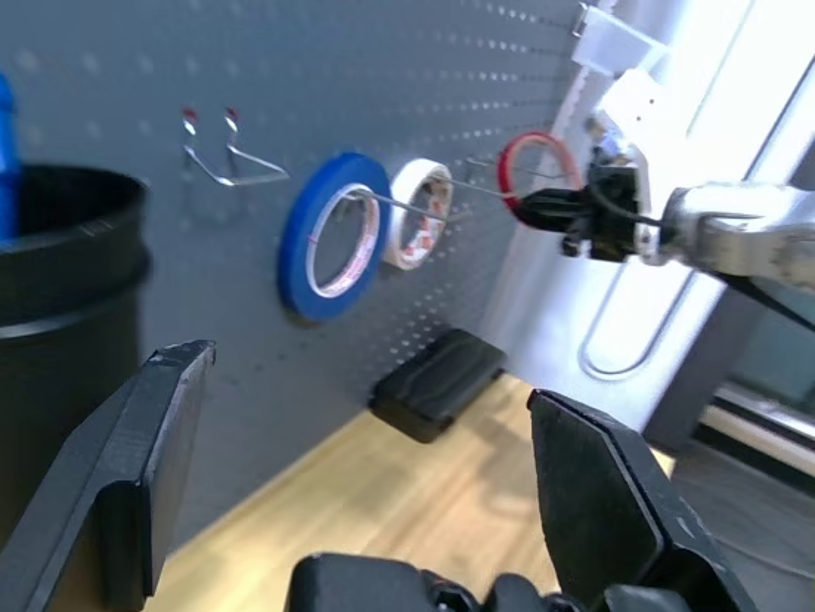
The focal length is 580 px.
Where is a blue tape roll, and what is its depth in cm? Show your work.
Location: (347, 173)
Edges: (308, 319), (363, 155)
Apparent span = √((363 − 308)² + (319 − 155)²) = 173 px
True span ≈ 11.2 cm
Distance = focal length × true span / apparent span = 580 × 11.2 / 173 = 37.5 cm
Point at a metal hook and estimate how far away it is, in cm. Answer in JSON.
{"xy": [189, 119], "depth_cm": 26.9}
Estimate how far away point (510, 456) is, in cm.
59.2
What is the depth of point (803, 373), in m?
1.81
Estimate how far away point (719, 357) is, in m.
1.42
